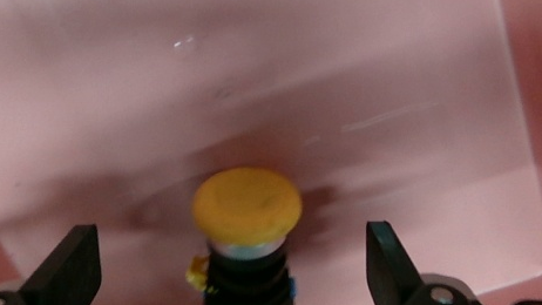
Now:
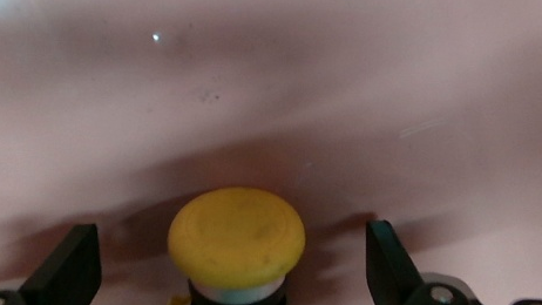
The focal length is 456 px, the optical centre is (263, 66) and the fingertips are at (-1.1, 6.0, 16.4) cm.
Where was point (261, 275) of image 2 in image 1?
[266, 236]
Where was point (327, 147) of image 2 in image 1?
[320, 128]
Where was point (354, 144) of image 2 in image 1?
[343, 127]
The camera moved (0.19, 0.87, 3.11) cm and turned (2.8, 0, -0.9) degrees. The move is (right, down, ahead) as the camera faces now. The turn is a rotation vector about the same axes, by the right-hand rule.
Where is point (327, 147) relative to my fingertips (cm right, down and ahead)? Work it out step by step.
Same point in image 1: (320, 128)
Lens distortion: small
With the camera's turn undone = (320, 128) rotated by (-2.8, 0, 0.9) degrees = (319, 152)
Disparity in x = 319 - 327 = -8 px, too small to triangulate
Depth: about 14.6 cm
Right of the camera = (x - centre x) * depth / focal length = (327 - 263) * 14.6 / 456 = 2.0 cm
Down from the camera = (y - centre y) * depth / focal length = (147 - 66) * 14.6 / 456 = 2.6 cm
Offset = (right, down, depth) - fingertips = (2.0, 2.6, 14.6) - (-1.1, 6.0, 16.4) = (3.1, -3.4, -1.8) cm
Between the fingers? no
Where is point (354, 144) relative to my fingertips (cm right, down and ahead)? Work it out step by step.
Same point in image 1: (343, 127)
Lens distortion: small, but the point shifts too little to triangulate reliably
Depth: about 14.6 cm
Right of the camera = (x - centre x) * depth / focal length = (354 - 263) * 14.6 / 456 = 2.9 cm
Down from the camera = (y - centre y) * depth / focal length = (144 - 66) * 14.6 / 456 = 2.5 cm
Offset = (right, down, depth) - fingertips = (2.9, 2.5, 14.6) - (-1.1, 6.0, 16.4) = (4.0, -3.5, -1.8) cm
Between the fingers? no
